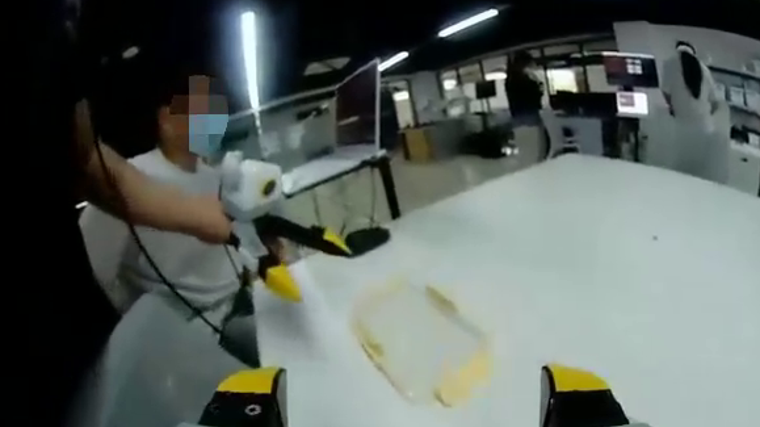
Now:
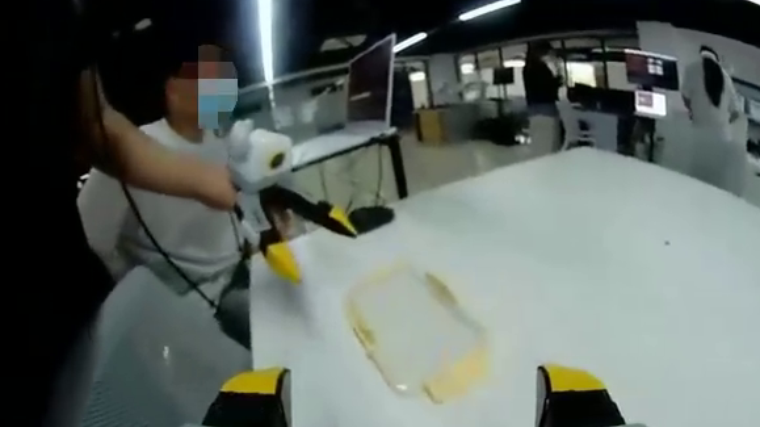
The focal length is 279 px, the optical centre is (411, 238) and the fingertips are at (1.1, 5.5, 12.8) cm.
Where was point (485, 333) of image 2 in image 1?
[485, 337]
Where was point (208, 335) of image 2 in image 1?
[218, 359]
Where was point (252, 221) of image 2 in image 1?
[249, 247]
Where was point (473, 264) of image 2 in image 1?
[470, 275]
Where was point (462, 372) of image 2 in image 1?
[467, 375]
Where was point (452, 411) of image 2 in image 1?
[460, 414]
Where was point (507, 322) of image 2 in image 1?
[506, 327]
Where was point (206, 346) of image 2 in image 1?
[217, 370]
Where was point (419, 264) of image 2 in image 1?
[419, 279]
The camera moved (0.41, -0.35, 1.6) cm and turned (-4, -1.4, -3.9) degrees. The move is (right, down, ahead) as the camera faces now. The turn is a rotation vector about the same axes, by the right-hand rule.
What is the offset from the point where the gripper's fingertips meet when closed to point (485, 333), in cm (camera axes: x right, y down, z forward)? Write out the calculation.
Match in image 1: (485, 337)
Lens distortion: too large to triangulate
Estimated depth ≈ 26.2 cm
Right of the camera ≈ 7.3 cm
Down from the camera ≈ 9.5 cm
From the fingertips = (right, down, depth) - fingertips = (7.3, 9.5, 26.2) - (1.1, 5.5, 12.8) = (6.2, 4.0, 13.4) cm
Would the fingertips close on that exact spot? no
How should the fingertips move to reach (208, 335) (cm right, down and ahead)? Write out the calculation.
Match in image 1: (218, 359)
Lens distortion: large, but it mostly cancels out here
With the camera's turn undone = (218, 359) rotated by (4, 1.4, 3.9) degrees = (226, 322)
Shift in x = 226 - 208 = 18 px
Pixels from centre = 226 - 411 = -185 px
Depth = (focal length * move right - pixels from centre * move ahead) / shift = (279 * 0.41 - (-185) * 1.6) / 18 = (114.39 - (-296)) / 18 = 410.39 / 18 = 22.8 cm
Right of the camera ≈ -22.0 cm
Down from the camera ≈ 10.5 cm
From the fingertips = (right, down, depth) - fingertips = (-22.0, 10.5, 22.8) - (1.1, 5.5, 12.8) = (-23.1, 5.0, 10.0) cm
Would the fingertips close on that exact spot? no
